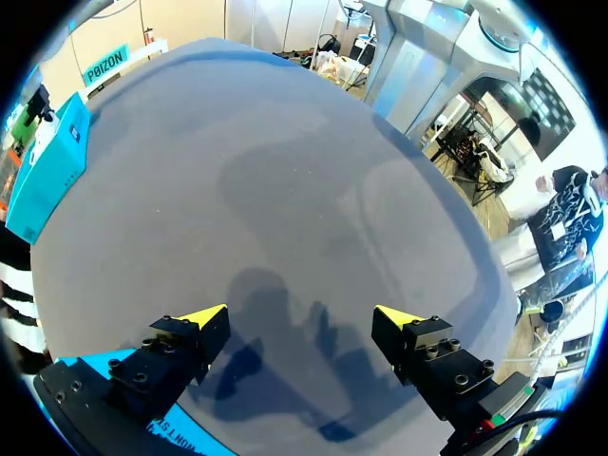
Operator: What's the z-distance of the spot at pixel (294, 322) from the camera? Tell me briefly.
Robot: The camera sees the spot at pixel (294, 322) at a depth of 22.0 cm.
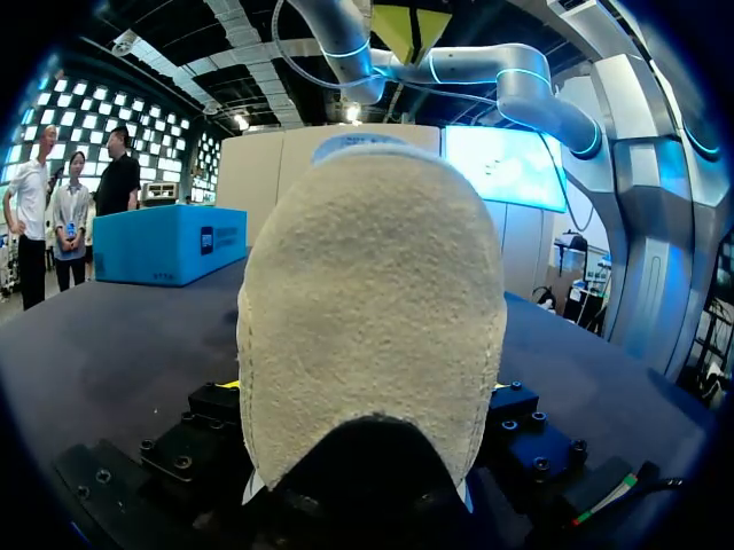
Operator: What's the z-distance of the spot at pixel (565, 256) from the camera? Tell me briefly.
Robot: The camera sees the spot at pixel (565, 256) at a depth of 209.5 cm.
